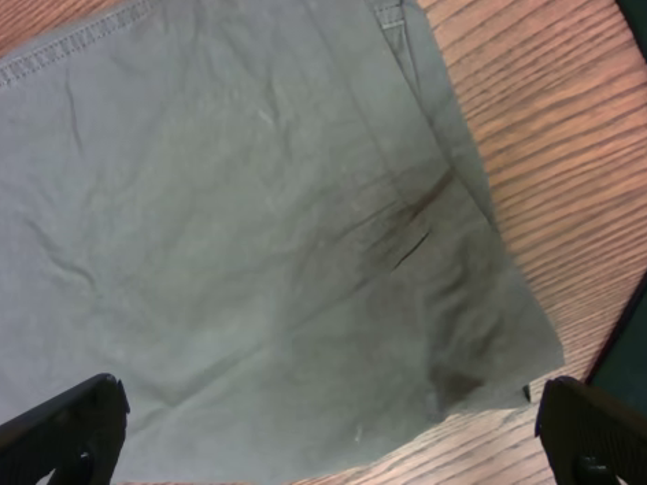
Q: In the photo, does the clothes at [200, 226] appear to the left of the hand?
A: yes
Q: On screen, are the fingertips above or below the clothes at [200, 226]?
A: below
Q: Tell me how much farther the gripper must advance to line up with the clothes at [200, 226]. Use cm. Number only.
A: 17.7
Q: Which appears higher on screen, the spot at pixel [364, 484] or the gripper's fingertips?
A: the gripper's fingertips
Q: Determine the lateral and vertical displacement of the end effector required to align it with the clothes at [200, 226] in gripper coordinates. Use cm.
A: left: 8.1; down: 3.6
